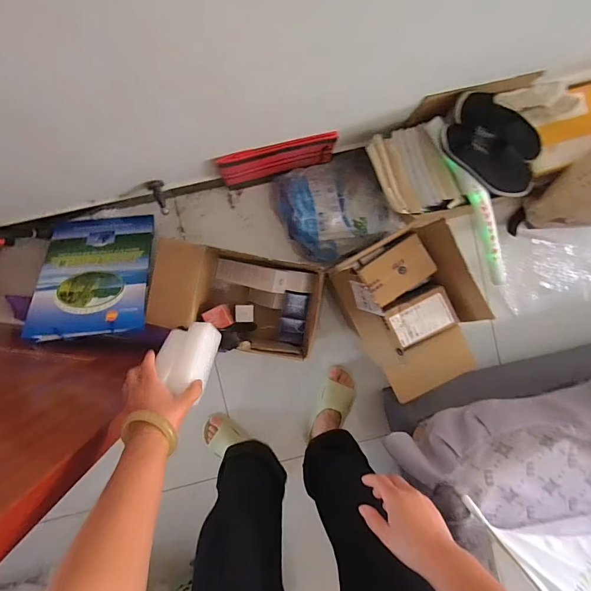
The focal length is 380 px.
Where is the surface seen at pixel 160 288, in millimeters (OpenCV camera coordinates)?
(-310, -17, 864)

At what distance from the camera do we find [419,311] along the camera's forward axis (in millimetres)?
855

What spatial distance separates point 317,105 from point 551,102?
570mm

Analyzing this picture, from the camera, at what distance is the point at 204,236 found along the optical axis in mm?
1044

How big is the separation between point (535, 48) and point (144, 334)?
1192mm

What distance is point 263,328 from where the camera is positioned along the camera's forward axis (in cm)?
108.6

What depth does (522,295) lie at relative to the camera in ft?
3.624

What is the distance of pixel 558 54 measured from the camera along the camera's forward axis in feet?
2.984

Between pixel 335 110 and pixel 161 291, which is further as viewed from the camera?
pixel 335 110

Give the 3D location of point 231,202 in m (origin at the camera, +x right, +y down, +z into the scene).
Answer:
(-0.176, -0.255, 1.032)

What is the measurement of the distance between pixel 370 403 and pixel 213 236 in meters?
0.829

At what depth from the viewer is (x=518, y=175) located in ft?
2.697

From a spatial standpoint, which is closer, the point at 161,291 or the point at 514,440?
the point at 514,440

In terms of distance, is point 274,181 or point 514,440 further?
point 274,181

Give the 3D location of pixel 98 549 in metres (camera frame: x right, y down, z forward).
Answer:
(-0.170, 0.220, 0.325)

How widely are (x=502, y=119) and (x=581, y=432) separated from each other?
2.075ft

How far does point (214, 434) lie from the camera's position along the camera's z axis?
1.045m

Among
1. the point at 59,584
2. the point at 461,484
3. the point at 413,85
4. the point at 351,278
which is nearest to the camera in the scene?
the point at 59,584

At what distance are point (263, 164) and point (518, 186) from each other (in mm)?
582

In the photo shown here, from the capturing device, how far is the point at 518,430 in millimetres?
685

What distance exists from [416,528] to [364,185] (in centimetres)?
79.5

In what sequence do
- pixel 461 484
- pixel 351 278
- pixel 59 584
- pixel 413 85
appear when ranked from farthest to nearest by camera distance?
pixel 413 85 > pixel 351 278 > pixel 461 484 > pixel 59 584

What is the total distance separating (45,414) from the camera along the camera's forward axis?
53.4 centimetres
